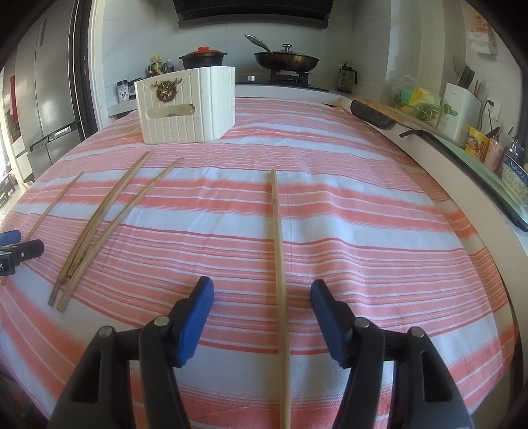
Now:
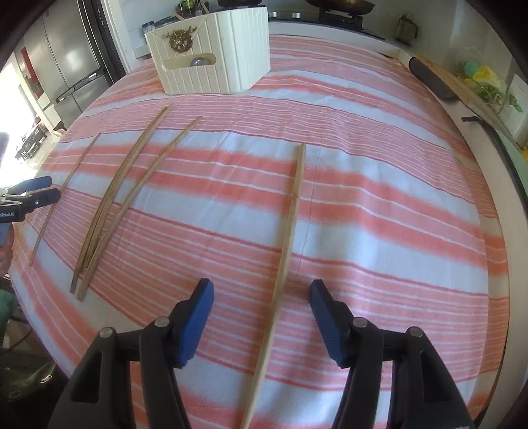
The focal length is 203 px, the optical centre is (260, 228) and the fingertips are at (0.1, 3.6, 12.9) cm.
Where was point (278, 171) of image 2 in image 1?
[256, 189]
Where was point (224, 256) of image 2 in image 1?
[221, 250]
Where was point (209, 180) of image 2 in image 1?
[197, 198]
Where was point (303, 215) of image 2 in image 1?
[284, 215]
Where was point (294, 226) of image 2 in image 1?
[280, 220]
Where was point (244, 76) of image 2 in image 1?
[216, 126]
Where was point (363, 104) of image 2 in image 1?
[316, 141]
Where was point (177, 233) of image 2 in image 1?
[172, 238]
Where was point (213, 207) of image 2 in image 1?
[204, 216]
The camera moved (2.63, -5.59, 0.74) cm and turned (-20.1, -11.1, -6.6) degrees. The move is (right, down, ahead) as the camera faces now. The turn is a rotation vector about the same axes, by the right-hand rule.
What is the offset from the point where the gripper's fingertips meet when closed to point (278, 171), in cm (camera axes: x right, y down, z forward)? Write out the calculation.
Same point in image 1: (256, 189)
Lens distortion: small
With the camera's turn undone = (256, 189) rotated by (20.1, 11.1, 6.6) degrees = (308, 107)
Parallax in y = 107 - 171 = -64 px
Pixels from centre = 107 - 228 = -121 px
Depth = (focal length * move down - pixels from centre * move ahead) / parallax = (203 * (-5.59) - (-121) * 0.74) / (-64) = (-1134.77 - (-89.54)) / (-64) = -1045.23 / (-64) = 16.3 cm
Right of the camera = (x - centre x) * depth / focal length = (278 - 260) * 16.3 / 203 = 1.4 cm
Down from the camera = (y - centre y) * depth / focal length = (171 - 228) * 16.3 / 203 = -4.6 cm
Offset = (right, down, depth) - fingertips = (1.4, -4.6, 16.3) - (0.1, 3.6, 12.9) = (1.3, -8.2, 3.4) cm
Is that point where the fingertips would close? no
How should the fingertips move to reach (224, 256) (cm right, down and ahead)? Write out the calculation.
Same point in image 1: (221, 250)
Lens distortion: small
With the camera's turn undone = (221, 250) rotated by (20.1, 11.1, 6.6) degrees = (263, 175)
Parallax in y = 175 - 256 = -81 px
Pixels from centre = 175 - 228 = -53 px
Depth = (focal length * move down - pixels from centre * move ahead) / parallax = (203 * (-5.59) - (-53) * 0.74) / (-81) = (-1134.77 - (-39.22)) / (-81) = -1095.55 / (-81) = 13.5 cm
Right of the camera = (x - centre x) * depth / focal length = (224 - 260) * 13.5 / 203 = -2.4 cm
Down from the camera = (y - centre y) * depth / focal length = (256 - 228) * 13.5 / 203 = 1.9 cm
Offset = (right, down, depth) - fingertips = (-2.4, 1.9, 13.5) - (0.1, 3.6, 12.9) = (-2.5, -1.7, 0.6) cm
Is that point where the fingertips would close? maybe
